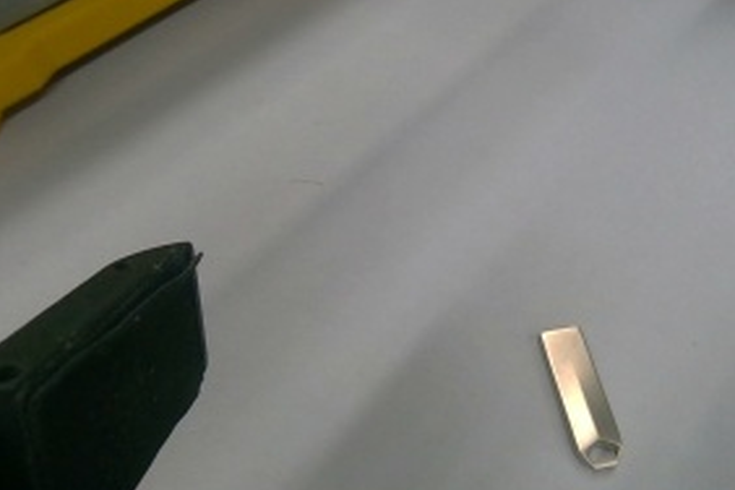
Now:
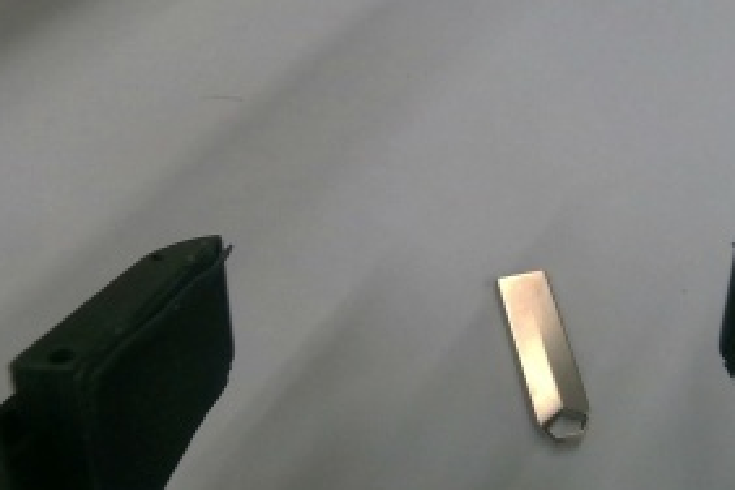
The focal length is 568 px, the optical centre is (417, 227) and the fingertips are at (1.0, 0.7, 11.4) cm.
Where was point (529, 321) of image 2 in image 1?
[568, 368]
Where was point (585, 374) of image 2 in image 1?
[616, 411]
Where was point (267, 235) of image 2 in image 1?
[343, 300]
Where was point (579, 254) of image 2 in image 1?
[609, 313]
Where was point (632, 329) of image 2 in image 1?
[655, 375]
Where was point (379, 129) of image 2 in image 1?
[436, 208]
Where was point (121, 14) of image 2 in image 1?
[217, 112]
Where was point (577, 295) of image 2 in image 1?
[607, 347]
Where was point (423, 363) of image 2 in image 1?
[479, 403]
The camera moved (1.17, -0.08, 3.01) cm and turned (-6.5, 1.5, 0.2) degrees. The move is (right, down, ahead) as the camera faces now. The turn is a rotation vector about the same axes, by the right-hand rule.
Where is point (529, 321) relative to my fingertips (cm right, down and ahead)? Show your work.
In image 1: (568, 368)
Lens distortion: small
Without the rotation = (568, 368) rotated by (6.5, -1.5, -0.2) degrees = (550, 300)
Disparity in x = 550 - 529 = 21 px
Pixels from centre = 550 - 417 = 133 px
Depth = (focal length * move right - pixels from centre * move ahead) / disparity = (568 * 1.17 - 133 * 3.01) / 21 = (664.56 - 400.33) / 21 = 264.23 / 21 = 12.6 cm
Right of the camera = (x - centre x) * depth / focal length = (529 - 417) * 12.6 / 568 = 2.5 cm
Down from the camera = (y - centre y) * depth / focal length = (321 - 227) * 12.6 / 568 = 2.1 cm
From the fingertips = (right, down, depth) - fingertips = (2.5, 2.1, 12.6) - (1.0, 0.7, 11.4) = (1.5, 1.4, 1.2) cm
Between the fingers? maybe
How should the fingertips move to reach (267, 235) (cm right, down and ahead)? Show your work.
In image 1: (343, 300)
Lens distortion: small
Without the rotation = (343, 300) rotated by (6.5, -1.5, -0.2) degrees = (329, 236)
Disparity in x = 329 - 267 = 62 px
Pixels from centre = 329 - 417 = -88 px
Depth = (focal length * move right - pixels from centre * move ahead) / disparity = (568 * 1.17 - (-88) * 3.01) / 62 = (664.56 - (-264.88)) / 62 = 929.44 / 62 = 15.0 cm
Right of the camera = (x - centre x) * depth / focal length = (267 - 417) * 15.0 / 568 = -4.0 cm
Down from the camera = (y - centre y) * depth / focal length = (235 - 227) * 15.0 / 568 = 0.2 cm
From the fingertips = (right, down, depth) - fingertips = (-4.0, 0.2, 15.0) - (1.0, 0.7, 11.4) = (-5.0, -0.5, 3.6) cm
Between the fingers? no
